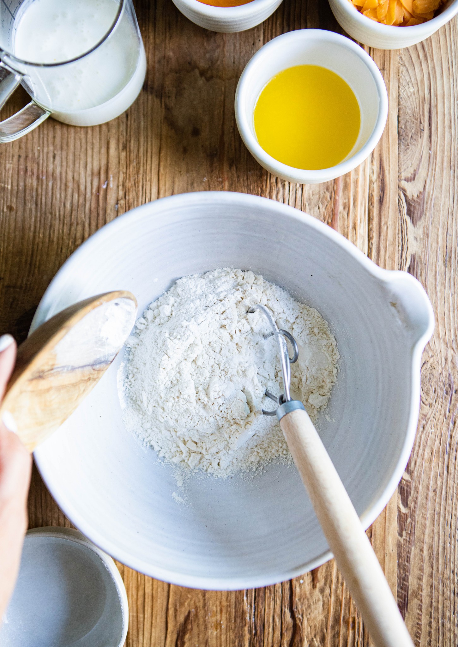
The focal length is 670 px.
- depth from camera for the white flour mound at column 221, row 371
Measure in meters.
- Looking through the camera, the white flour mound at column 221, row 371 is about 0.488 meters away.
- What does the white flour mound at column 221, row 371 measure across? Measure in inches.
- Measured across, the white flour mound at column 221, row 371 comes to 6.2 inches.
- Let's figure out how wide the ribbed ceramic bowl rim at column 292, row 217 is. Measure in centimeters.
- The physical width of the ribbed ceramic bowl rim at column 292, row 217 comes out to 25.7 centimeters.
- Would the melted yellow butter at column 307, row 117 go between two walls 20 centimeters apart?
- yep
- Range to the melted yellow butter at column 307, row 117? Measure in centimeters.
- Looking through the camera, the melted yellow butter at column 307, row 117 is about 50.3 centimeters away.
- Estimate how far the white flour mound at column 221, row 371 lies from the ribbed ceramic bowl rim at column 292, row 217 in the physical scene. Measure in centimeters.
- The real-world distance between the ribbed ceramic bowl rim at column 292, row 217 and the white flour mound at column 221, row 371 is approximately 12.3 centimeters.
